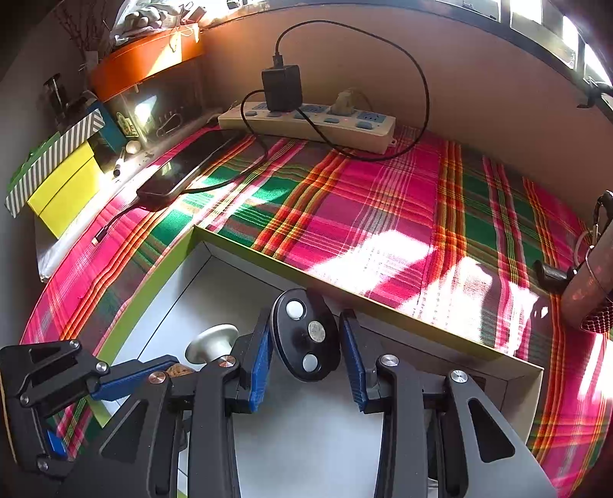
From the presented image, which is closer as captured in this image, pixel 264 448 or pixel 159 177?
pixel 264 448

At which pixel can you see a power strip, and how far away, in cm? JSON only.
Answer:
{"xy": [306, 124], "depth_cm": 25.7}

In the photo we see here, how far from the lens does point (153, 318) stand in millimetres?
134

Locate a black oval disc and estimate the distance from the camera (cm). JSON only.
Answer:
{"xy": [305, 341], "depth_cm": 10.3}

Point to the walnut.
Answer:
(179, 371)

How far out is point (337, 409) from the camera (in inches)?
4.25

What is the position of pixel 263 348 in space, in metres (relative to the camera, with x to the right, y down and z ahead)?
(-0.017, 0.037, 0.088)

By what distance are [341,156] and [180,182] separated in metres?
0.179

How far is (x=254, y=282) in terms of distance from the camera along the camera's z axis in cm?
15.6

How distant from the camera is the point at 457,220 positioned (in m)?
0.182

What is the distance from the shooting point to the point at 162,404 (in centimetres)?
5.3

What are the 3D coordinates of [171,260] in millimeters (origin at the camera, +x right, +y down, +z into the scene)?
(-87, 2, 137)

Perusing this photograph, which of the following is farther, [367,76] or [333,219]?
[367,76]

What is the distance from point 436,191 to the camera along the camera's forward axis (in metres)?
0.205

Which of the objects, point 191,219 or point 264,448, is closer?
point 264,448

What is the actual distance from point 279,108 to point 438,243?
26.7 centimetres

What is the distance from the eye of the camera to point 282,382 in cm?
11.9

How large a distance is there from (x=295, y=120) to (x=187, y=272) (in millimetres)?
225

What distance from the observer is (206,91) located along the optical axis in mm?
377

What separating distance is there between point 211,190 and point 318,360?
0.200 meters
